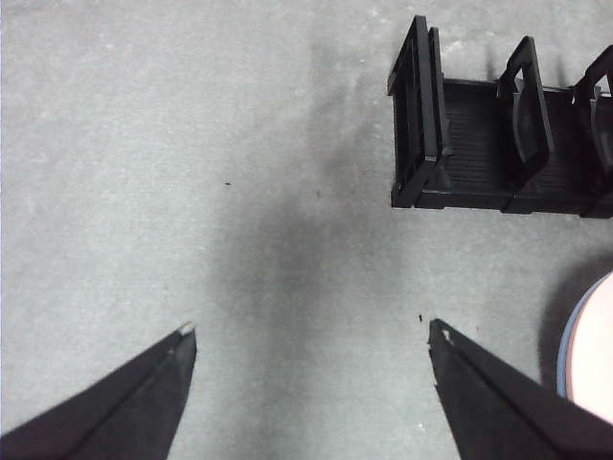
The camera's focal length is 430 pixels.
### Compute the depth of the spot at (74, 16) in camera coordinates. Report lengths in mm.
It's about 386 millimeters away.

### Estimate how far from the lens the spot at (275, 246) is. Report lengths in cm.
The depth is 33.4 centimeters.

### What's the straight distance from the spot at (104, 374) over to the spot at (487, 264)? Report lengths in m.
Looks like 0.291 meters.

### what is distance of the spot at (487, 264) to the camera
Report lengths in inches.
13.6 inches from the camera.

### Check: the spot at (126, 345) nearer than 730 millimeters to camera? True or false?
true

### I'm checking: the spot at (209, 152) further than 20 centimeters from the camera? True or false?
true

